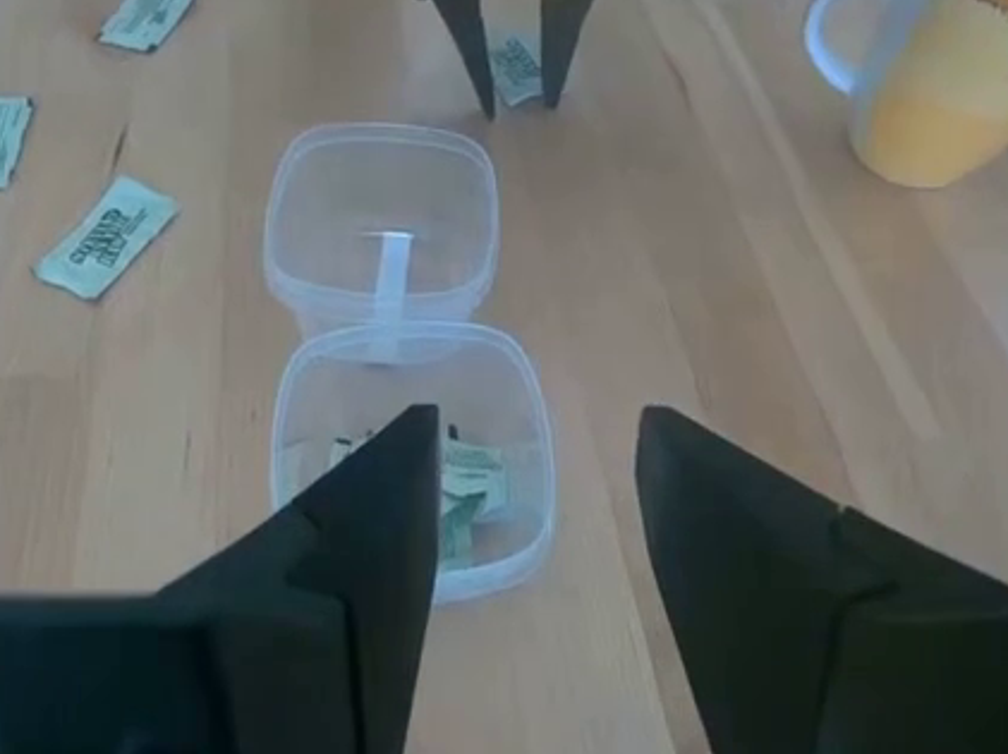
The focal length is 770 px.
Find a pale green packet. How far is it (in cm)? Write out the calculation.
Pixel: (132, 214)
Edge pixels: (63, 285), (151, 191)
Size in the image = √((151 - 63)² + (285 - 191)²) = 129 px
Real size ≈ 6.0 cm
Distance = focal length × real size / size in the image = 770 × 6.0 / 129 = 35.8 cm
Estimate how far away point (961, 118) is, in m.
0.344
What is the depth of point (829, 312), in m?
0.344
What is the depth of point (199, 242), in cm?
34.6
